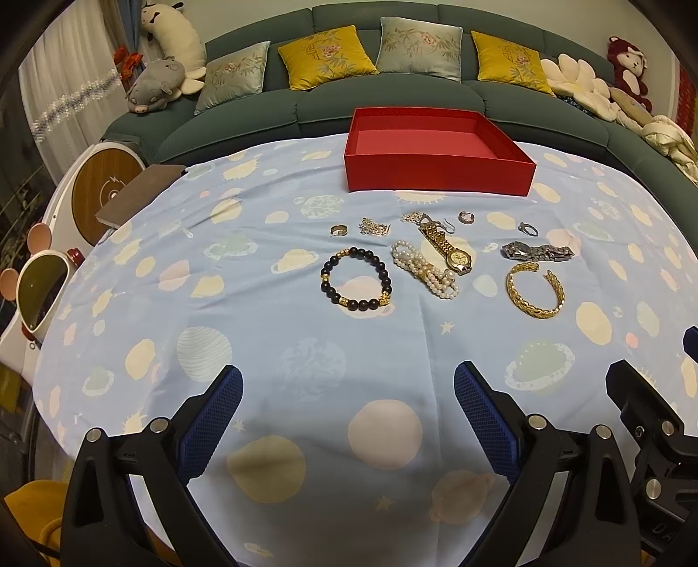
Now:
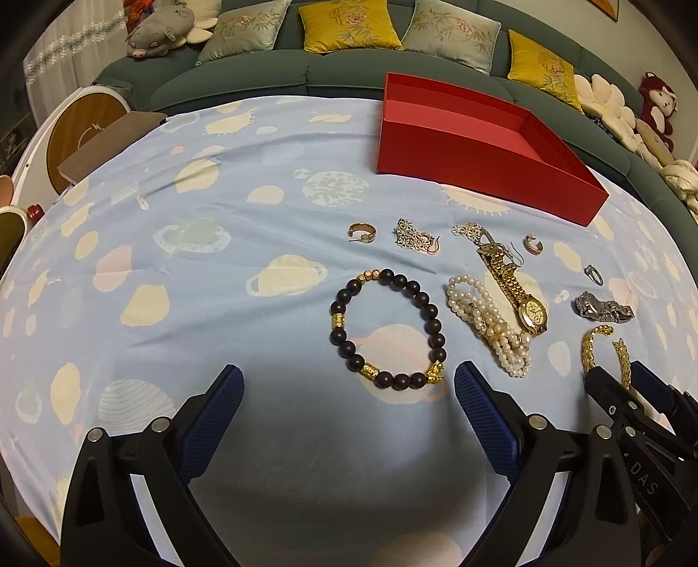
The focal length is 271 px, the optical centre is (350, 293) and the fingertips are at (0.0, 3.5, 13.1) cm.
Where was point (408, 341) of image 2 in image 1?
[368, 284]
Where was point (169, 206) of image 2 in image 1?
[209, 233]
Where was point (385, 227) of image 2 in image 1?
[354, 225]
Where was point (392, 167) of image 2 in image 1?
[359, 186]
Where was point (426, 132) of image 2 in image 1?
[377, 157]
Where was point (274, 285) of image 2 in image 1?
[287, 266]
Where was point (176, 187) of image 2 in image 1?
[212, 220]
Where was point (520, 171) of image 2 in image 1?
[458, 168]
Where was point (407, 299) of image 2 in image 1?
[367, 262]
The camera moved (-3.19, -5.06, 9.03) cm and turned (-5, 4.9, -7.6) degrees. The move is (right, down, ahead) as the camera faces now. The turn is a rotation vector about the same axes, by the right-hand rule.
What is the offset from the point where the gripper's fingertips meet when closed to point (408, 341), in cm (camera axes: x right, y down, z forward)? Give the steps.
In image 1: (368, 284)
Lens distortion: small
With the camera's turn undone = (368, 284) rotated by (5, -4.9, 7.6) degrees = (348, 261)
Disparity in y = 261 − 341 = -80 px
Pixels from centre = 261 − 293 = -32 px
Depth = (focal length × move down − pixels from centre × move ahead) / disparity = (271 × (-5.06) − (-32) × 9.03) / (-80) = (-1371.26 − (-288.96)) / (-80) = -1082.3 / (-80) = 13.5 cm
Right of the camera ≈ 3.0 cm
Down from the camera ≈ 2.5 cm
Offset = (right, down, depth) − fingertips = (3.0, 2.5, 13.5) − (0.0, 3.5, 13.1) = (3.0, -1.0, 0.4) cm
Between the fingers? maybe
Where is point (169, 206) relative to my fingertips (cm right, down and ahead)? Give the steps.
In image 1: (209, 233)
Lens distortion: too large to triangulate
Estimated depth ≈ 18.7 cm
Right of the camera ≈ -15.6 cm
Down from the camera ≈ -7.4 cm
Offset = (right, down, depth) − fingertips = (-15.6, -7.4, 18.7) − (0.0, 3.5, 13.1) = (-15.6, -10.9, 5.6) cm
Between the fingers? no
